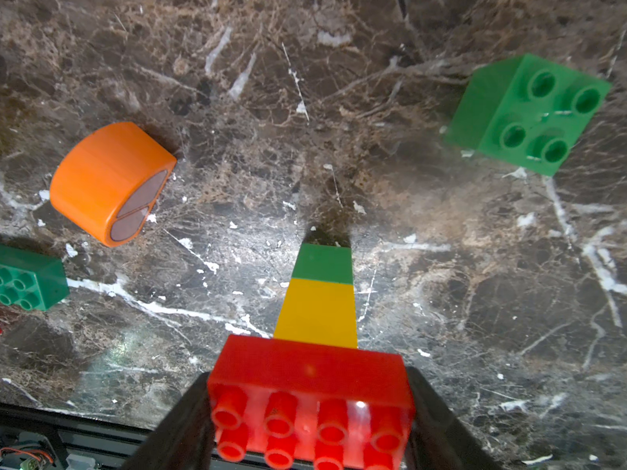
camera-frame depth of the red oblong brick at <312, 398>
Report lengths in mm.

80 mm

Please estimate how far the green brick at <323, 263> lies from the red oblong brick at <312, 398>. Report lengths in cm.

7.6 cm

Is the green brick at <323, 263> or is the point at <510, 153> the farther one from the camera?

the green brick at <323, 263>

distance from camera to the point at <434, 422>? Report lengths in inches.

2.8 in

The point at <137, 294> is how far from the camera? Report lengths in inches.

7.8 in

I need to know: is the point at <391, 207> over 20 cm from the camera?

no

